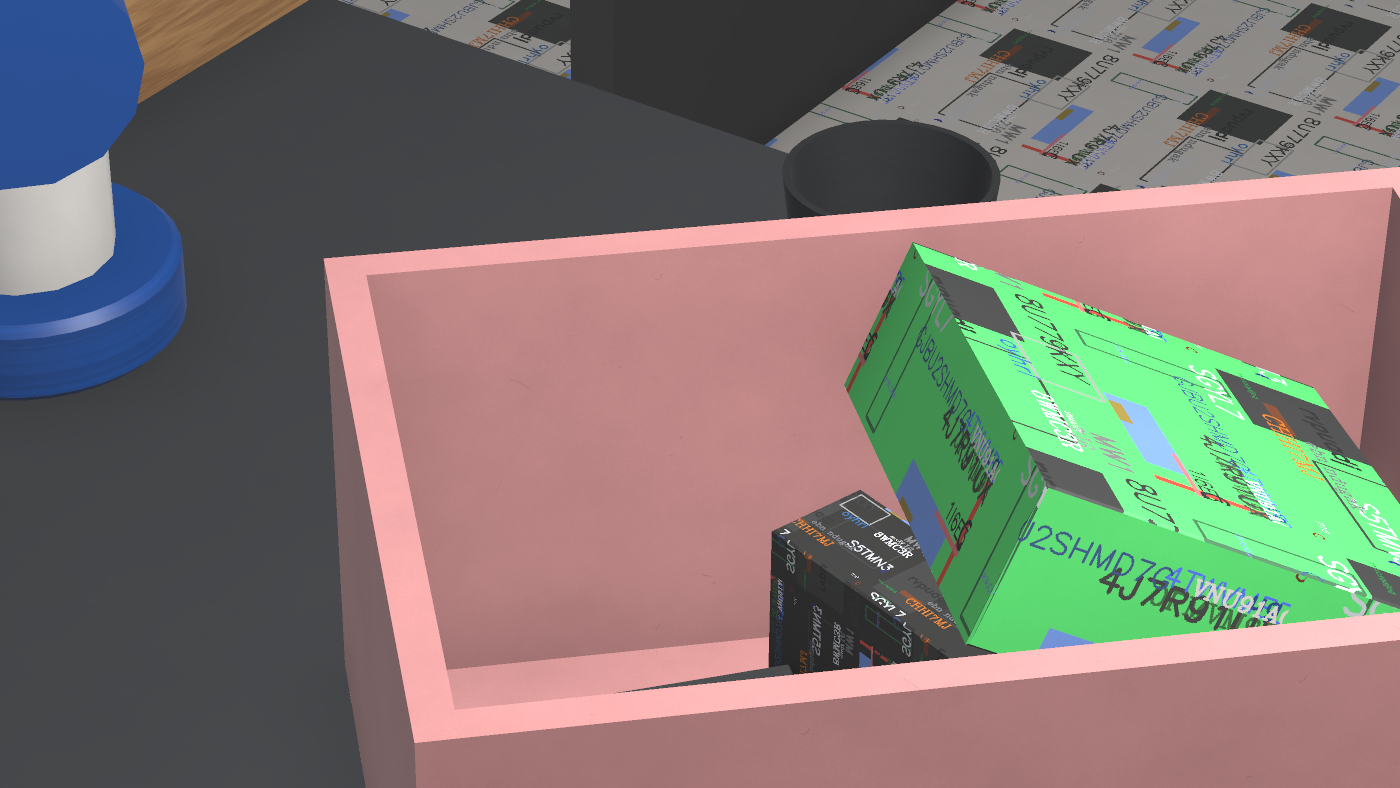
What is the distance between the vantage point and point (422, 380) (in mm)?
1292

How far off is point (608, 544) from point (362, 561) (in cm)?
14.8

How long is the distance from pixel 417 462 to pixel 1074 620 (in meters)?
0.27

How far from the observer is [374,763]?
1250 millimetres

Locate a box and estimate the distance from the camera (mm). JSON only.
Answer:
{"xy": [1109, 471], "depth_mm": 1159}

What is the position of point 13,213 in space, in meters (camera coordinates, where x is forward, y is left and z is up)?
(1.487, 0.266, 0.070)

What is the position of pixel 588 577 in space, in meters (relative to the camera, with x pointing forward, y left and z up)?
(1.350, 0.039, -0.065)

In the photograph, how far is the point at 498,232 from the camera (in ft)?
5.31

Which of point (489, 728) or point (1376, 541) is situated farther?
point (1376, 541)

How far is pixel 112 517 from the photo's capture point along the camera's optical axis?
144.2cm

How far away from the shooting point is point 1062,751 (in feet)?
3.63

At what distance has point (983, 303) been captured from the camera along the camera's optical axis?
1.26 meters

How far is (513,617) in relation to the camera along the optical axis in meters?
1.35

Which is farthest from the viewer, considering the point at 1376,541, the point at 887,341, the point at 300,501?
the point at 300,501

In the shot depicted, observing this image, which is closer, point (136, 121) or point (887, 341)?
point (887, 341)

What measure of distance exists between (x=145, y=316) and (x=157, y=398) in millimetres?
33

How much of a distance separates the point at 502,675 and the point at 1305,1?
252.5 centimetres

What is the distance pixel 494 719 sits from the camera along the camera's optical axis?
1070 millimetres
